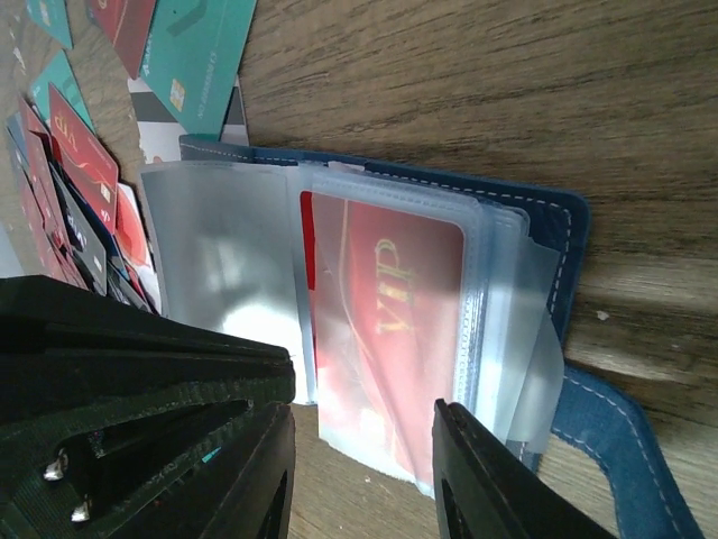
If someone accidentally deleted half the image and the red card at pixel (91, 167) survived, which half went, left or right? Answer: right
Suppose a depth sensor's output is colored so far things are bright and near things are dark. Which of the teal card at pixel (198, 36) or the red card at pixel (91, 167) shows up brighter? Answer: the red card
Trimming the picture strip by strip from its top, does the teal card at pixel (198, 36) survive longer than the red card at pixel (91, 167)? Answer: no
If I nudge the red card at pixel (91, 167) horizontally to increase its separation from the gripper, does it move right or left? Answer: left
Assuming the teal card at pixel (198, 36) and the red card at pixel (91, 167) were identical in real size, which would cover more pixels, the red card at pixel (91, 167) or the teal card at pixel (198, 36)? Answer: the teal card
